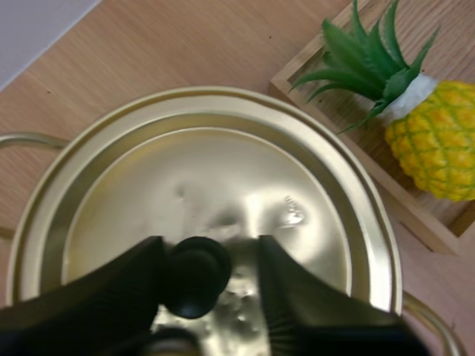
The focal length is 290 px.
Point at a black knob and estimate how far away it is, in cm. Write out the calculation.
Pixel: (194, 277)
Endpoints: (186, 318), (205, 237)
Size in pixels = √((205 − 186)² + (318 − 237)²) = 83 px
True size ≈ 3.1 cm
Distance from the camera = focal length × true size / size in pixels = 290 × 3.1 / 83 = 10.8 cm
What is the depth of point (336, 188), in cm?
13.3
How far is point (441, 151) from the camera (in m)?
0.147
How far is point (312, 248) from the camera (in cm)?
13.0
